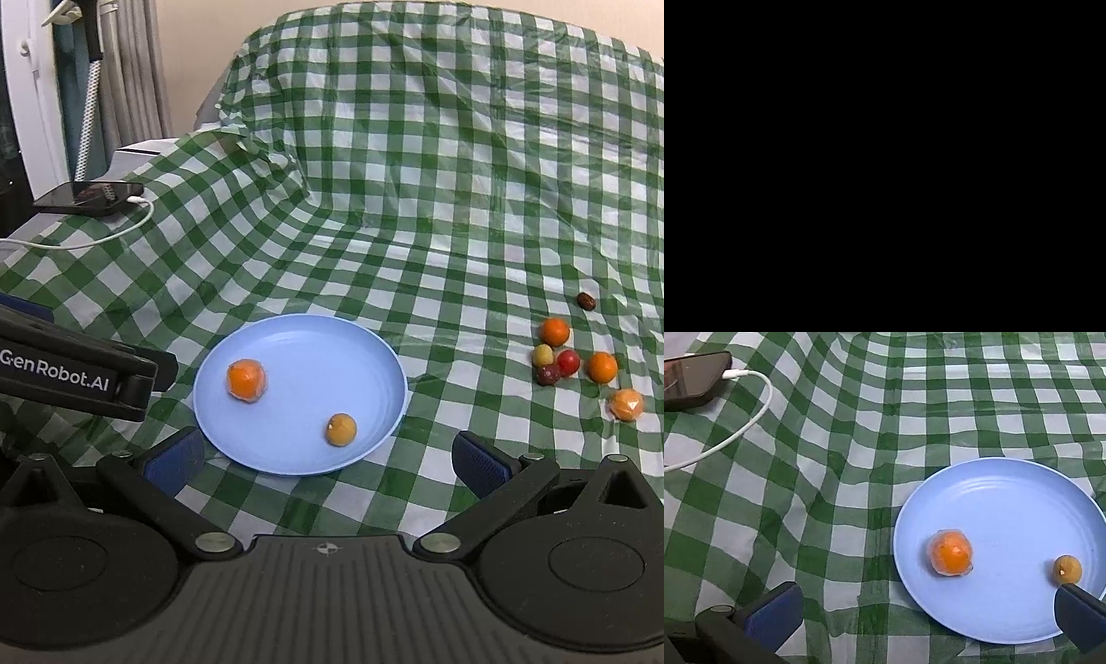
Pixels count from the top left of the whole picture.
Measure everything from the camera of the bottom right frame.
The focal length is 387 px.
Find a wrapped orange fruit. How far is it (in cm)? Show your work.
Pixel: (951, 552)
Endpoints: (950, 529), (950, 576)
Span in pixels = 576 − 529 = 47 px
Actual span ≈ 3.9 cm
Distance from the camera = focal length × actual span ÷ span in pixels = 387 × 3.9 ÷ 47 = 32.1 cm
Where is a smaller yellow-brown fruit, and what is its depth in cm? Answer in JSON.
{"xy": [1068, 569], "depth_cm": 30.8}
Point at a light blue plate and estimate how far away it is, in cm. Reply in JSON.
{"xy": [1005, 509], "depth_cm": 37.6}
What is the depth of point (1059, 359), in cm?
56.5
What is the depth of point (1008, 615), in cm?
30.3
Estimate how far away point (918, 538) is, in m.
0.347
